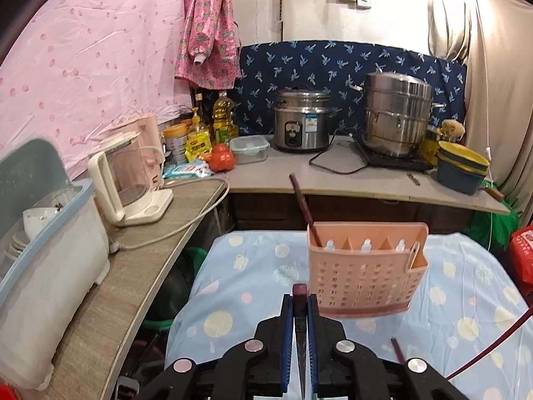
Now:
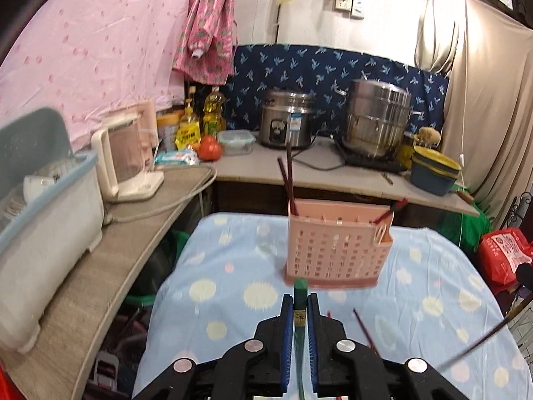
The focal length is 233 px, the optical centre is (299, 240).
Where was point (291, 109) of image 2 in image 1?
[305, 109]
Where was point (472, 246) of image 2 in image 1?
[502, 245]
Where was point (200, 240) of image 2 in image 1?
[214, 265]
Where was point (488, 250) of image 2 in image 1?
[518, 249]
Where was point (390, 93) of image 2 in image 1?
[409, 85]
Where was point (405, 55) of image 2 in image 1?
[418, 44]
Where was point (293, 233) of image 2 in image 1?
[314, 264]
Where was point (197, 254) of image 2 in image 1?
[211, 282]
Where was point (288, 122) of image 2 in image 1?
[303, 124]
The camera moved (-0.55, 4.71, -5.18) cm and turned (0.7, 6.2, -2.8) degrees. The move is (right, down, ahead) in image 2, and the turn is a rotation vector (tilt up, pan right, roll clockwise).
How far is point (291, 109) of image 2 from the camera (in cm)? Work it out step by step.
Same point in image 1: (305, 109)
Lens distortion: too large to triangulate
Depth by eye: about 85.4 cm
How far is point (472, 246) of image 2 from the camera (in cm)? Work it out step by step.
Same point in image 1: (502, 245)
Lens distortion: too large to triangulate
Depth by eye: about 91.9 cm
